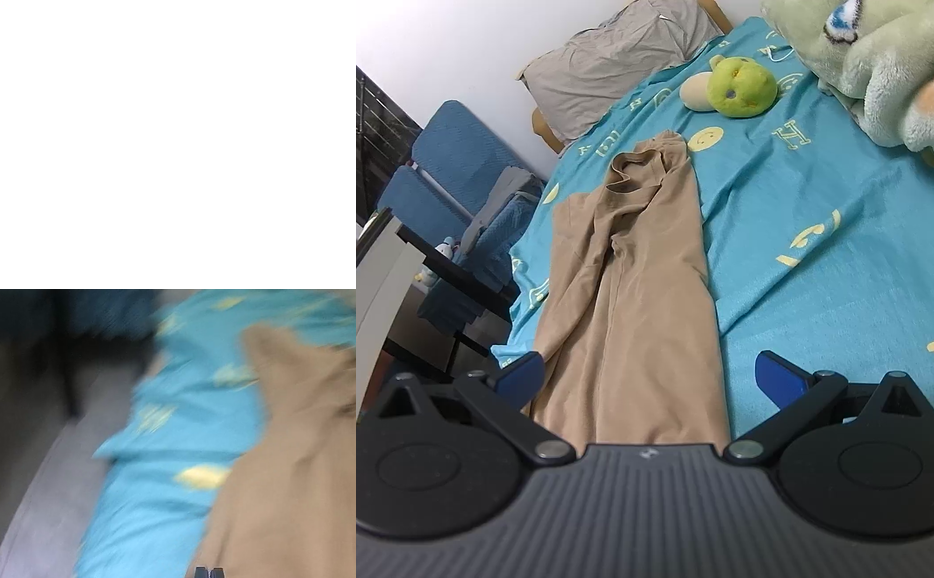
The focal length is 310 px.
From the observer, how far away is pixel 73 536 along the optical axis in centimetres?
71.0

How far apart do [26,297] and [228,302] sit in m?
0.695

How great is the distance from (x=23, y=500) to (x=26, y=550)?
0.159 m

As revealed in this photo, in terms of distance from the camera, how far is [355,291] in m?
0.971

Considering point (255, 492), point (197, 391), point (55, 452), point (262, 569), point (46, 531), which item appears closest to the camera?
point (262, 569)

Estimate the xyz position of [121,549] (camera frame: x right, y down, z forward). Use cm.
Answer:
(-5.3, 10.4, 26.9)

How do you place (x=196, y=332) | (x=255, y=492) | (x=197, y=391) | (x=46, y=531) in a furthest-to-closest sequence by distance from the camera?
1. (x=46, y=531)
2. (x=196, y=332)
3. (x=197, y=391)
4. (x=255, y=492)

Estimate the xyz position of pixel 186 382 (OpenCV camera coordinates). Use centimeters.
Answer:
(1.1, -7.8, 47.2)

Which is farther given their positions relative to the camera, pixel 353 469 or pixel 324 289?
pixel 324 289

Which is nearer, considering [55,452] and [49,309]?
[49,309]

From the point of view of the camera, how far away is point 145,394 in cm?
43.3

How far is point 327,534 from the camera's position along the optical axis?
272 mm

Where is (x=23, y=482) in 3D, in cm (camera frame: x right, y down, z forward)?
(-45.4, 12.1, 82.7)

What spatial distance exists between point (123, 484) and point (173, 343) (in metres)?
0.319

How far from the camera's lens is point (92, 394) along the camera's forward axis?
3.760 ft

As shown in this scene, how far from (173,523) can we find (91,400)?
0.910 m

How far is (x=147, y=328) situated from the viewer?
1080 mm

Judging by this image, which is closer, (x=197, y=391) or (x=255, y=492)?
(x=255, y=492)

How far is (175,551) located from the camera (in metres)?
0.264

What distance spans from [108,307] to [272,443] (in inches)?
34.18

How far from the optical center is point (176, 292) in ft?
4.375

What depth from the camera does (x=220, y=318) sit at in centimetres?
68.3

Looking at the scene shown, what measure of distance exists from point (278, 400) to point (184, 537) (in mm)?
233
